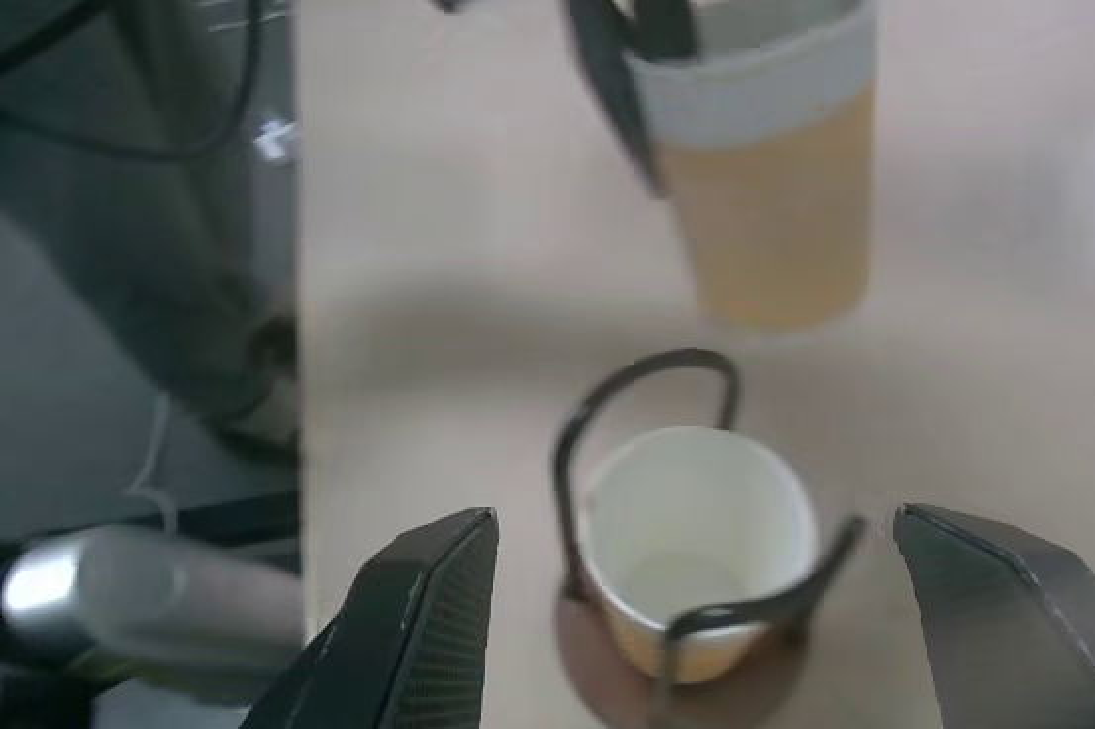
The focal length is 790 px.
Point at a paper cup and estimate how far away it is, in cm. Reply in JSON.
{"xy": [737, 510], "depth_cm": 28.6}
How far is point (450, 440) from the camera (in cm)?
36.9
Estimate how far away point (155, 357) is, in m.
1.022
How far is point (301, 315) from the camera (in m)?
0.409
